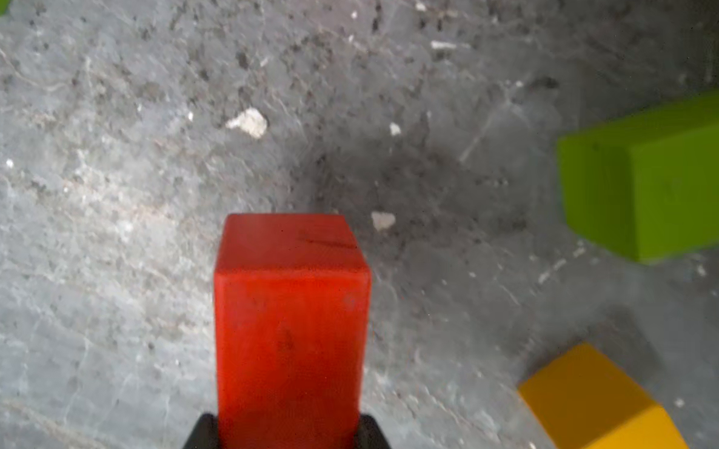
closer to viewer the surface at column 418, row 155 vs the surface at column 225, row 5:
the surface at column 225, row 5
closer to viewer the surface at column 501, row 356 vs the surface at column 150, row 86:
the surface at column 150, row 86
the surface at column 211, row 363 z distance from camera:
0.142 m
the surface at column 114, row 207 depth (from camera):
0.122 m
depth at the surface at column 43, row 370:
0.135 m
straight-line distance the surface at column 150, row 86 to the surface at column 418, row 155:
0.085 m
